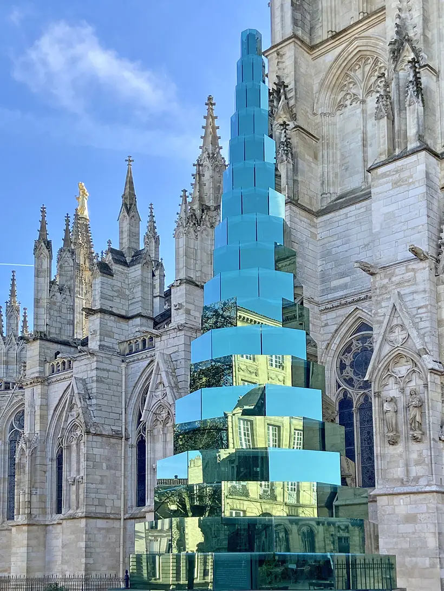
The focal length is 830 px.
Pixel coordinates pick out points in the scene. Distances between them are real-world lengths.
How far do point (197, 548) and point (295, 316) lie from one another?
12.4 feet

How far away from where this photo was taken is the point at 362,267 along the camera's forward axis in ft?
60.4

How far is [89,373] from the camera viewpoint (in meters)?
25.1

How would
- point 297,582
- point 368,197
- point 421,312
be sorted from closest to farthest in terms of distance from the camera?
point 297,582
point 421,312
point 368,197

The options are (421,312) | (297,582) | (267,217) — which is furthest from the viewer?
(421,312)

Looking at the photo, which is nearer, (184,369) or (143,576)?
(143,576)

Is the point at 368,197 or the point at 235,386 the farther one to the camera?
the point at 368,197

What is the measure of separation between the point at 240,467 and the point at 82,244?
28581mm

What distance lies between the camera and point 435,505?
16219 mm

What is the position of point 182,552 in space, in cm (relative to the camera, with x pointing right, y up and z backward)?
(-53, -348, -1119)

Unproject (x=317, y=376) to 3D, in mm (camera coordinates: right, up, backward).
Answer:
(1445, -1220, -12539)

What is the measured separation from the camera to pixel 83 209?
150 feet

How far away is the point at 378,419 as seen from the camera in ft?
57.9

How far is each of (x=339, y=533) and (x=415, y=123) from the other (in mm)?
10907

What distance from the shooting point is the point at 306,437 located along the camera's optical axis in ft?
38.9

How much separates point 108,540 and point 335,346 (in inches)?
349

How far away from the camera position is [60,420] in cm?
2655

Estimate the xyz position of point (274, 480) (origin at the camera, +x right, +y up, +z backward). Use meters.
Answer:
(0.72, -2.56, -11.46)

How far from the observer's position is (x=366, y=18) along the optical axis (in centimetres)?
2277

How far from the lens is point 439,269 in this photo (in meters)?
17.8

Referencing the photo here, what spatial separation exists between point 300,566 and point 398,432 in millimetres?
6973

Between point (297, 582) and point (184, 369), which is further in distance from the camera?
point (184, 369)

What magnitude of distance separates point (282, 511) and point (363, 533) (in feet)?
3.99
